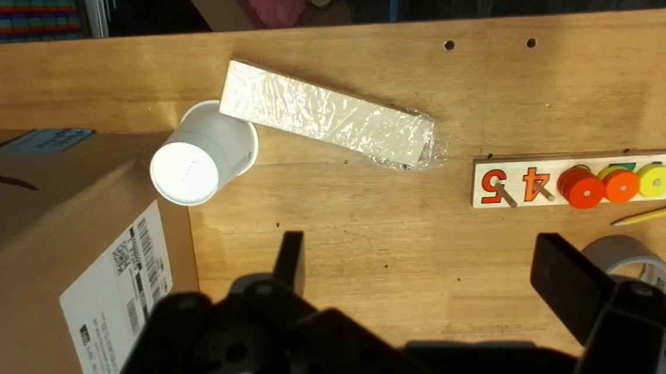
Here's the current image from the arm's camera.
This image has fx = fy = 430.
- what depth is the spot at pixel (648,371) at
Give it in mm. Use a full sentence.
- Looking through the camera, the spot at pixel (648,371) is about 79 mm away.
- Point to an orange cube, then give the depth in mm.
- The camera can't see the orange cube from here.
- Does the photo show a small wooden peg board?
- Yep
